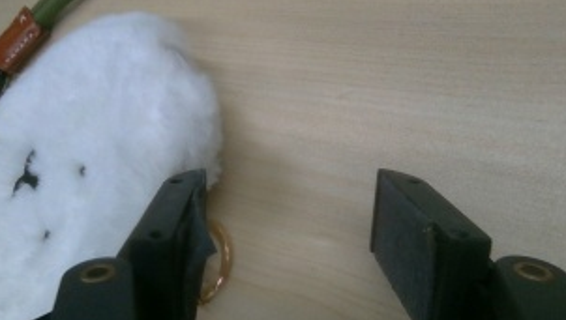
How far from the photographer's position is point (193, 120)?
0.130 meters

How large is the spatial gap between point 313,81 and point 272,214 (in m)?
0.051

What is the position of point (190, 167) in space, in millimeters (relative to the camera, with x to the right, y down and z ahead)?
(-28, 2, 120)

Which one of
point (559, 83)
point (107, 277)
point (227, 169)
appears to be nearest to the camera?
point (107, 277)

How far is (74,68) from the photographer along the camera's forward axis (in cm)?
15.3

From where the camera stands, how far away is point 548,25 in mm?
130

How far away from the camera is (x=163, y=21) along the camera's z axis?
154 mm

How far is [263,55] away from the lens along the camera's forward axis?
0.161 meters

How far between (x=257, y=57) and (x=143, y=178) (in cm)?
7.3

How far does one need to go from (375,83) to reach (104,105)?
0.096 metres

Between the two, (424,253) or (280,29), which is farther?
(280,29)

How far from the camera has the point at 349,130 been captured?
0.143 meters

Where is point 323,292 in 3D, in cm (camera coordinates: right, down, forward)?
(1.3, 4.3, 13.3)

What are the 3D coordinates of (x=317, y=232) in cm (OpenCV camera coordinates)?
(1.1, 2.5, 13.8)

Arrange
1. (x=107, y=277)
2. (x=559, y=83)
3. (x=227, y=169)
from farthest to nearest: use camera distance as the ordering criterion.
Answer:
1. (x=227, y=169)
2. (x=559, y=83)
3. (x=107, y=277)

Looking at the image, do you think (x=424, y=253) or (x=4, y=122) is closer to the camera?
(x=424, y=253)

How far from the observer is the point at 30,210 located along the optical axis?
0.148 meters

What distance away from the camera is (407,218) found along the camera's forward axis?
0.084 metres

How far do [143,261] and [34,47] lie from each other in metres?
0.193

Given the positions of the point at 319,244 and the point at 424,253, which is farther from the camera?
the point at 319,244

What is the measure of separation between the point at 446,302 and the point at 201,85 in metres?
0.096

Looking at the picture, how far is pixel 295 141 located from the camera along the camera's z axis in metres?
0.148

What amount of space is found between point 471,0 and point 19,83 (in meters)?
0.177
